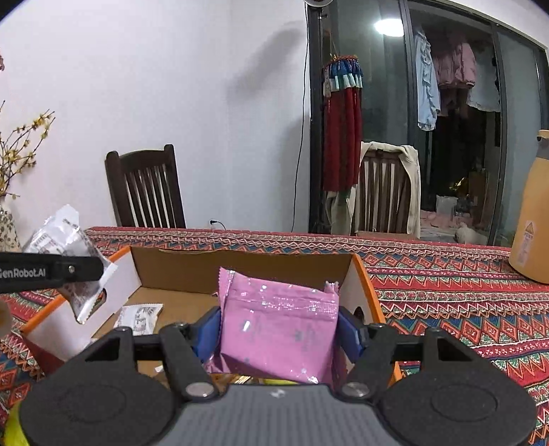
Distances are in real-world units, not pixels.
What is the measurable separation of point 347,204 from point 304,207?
518mm

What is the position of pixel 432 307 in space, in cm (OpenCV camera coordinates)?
(22.4, 11.4, 31.1)

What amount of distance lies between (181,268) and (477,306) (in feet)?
1.46

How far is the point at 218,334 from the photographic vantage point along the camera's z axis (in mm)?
109

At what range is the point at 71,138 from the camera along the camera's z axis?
60.3 cm

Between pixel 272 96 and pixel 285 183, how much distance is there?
64.2cm

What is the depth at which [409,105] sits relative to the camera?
1.66 metres

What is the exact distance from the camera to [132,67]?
0.81 m

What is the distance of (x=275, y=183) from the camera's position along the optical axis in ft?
6.23

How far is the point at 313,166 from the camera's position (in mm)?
1771

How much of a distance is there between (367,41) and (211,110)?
1315mm

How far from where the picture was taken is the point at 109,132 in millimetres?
771

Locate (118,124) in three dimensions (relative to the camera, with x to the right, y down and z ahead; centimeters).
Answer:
(-57.2, -37.8, 81.1)

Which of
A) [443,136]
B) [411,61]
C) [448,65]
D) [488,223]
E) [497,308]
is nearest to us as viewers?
[497,308]

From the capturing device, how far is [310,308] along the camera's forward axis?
0.388ft

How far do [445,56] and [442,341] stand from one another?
3.16m

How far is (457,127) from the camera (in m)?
2.82

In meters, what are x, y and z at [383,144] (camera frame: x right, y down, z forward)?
(0.633, -0.475, 1.423)

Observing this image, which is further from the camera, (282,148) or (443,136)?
(443,136)

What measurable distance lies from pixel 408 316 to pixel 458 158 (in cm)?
374.0

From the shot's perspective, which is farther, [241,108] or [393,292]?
[241,108]

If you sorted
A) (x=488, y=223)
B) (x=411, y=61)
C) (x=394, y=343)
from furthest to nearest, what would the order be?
(x=488, y=223), (x=411, y=61), (x=394, y=343)

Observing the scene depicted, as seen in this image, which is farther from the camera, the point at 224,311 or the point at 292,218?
the point at 292,218
